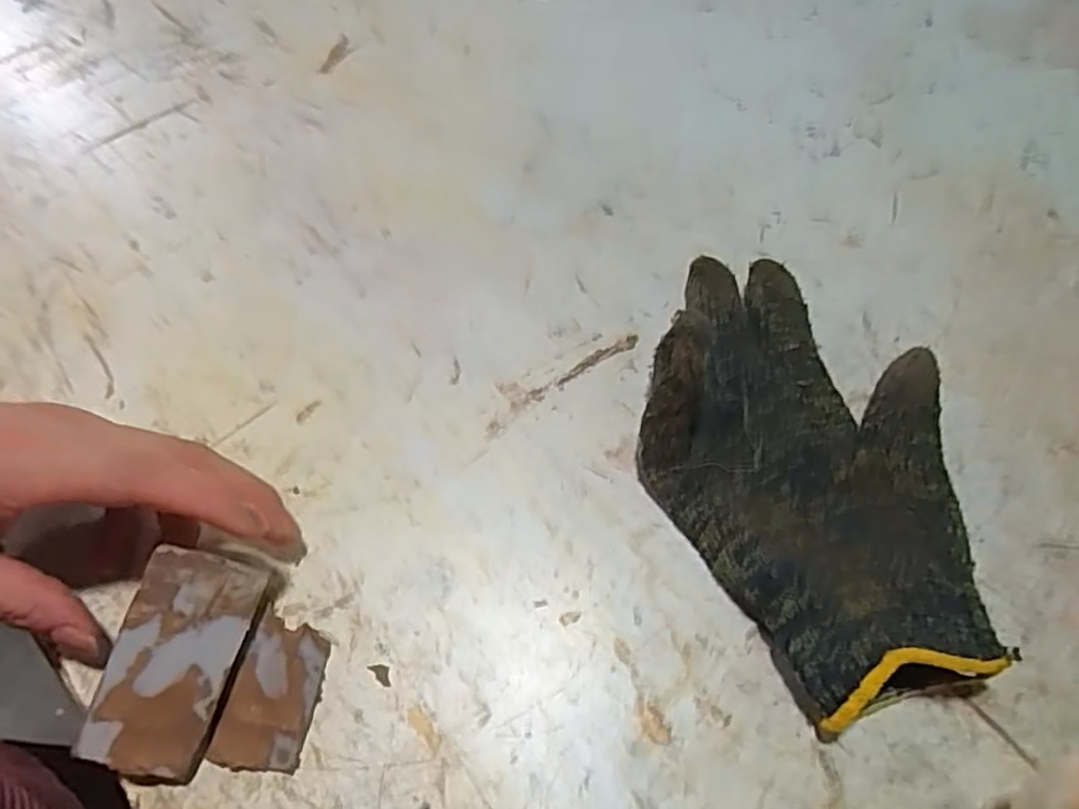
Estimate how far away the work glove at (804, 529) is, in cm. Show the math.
Endpoints: (709, 257), (886, 703)
Physical size ~ 18.9 cm
Apparent size = sqrt((886 - 709)**2 + (703 - 257)**2) = 480 px
Focal length ~ 710 px
Distance = focal length * physical size / apparent size = 710 * 18.9 / 480 = 28.0 cm
